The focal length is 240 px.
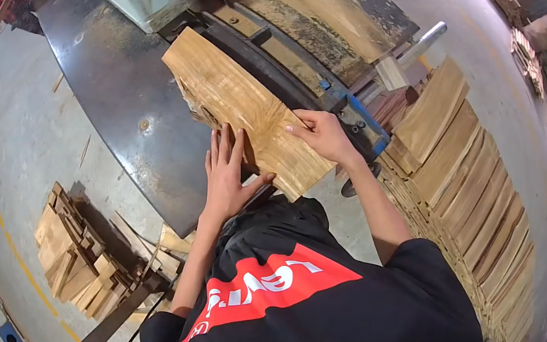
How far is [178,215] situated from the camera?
51.9 cm

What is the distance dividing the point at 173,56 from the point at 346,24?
46.2cm

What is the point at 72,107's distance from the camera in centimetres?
126.4

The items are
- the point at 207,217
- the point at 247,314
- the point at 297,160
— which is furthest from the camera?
the point at 297,160

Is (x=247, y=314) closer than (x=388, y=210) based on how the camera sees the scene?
Yes

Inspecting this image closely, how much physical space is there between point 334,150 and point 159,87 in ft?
1.491

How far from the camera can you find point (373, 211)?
0.392 metres

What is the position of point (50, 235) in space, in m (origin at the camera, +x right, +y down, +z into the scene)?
(-1.387, 0.351, 0.919)

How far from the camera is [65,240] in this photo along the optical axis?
3.029ft

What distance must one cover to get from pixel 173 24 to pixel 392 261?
2.540ft

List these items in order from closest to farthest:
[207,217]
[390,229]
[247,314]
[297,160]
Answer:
1. [247,314]
2. [390,229]
3. [207,217]
4. [297,160]

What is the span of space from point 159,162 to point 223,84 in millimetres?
238

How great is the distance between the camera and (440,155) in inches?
27.68

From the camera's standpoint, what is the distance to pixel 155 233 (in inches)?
52.12

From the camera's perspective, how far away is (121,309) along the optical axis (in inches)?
31.11

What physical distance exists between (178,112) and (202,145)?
110 millimetres

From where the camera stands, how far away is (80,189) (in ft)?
4.167

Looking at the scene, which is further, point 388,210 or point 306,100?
point 306,100

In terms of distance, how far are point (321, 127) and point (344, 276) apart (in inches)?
10.35

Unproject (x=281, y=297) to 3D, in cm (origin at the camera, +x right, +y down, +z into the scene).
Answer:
(0.9, 12.8, 21.5)

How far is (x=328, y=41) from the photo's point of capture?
1.828 ft

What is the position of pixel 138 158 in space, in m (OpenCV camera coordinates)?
(-0.333, -0.038, 0.516)

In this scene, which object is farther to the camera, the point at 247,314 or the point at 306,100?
the point at 306,100
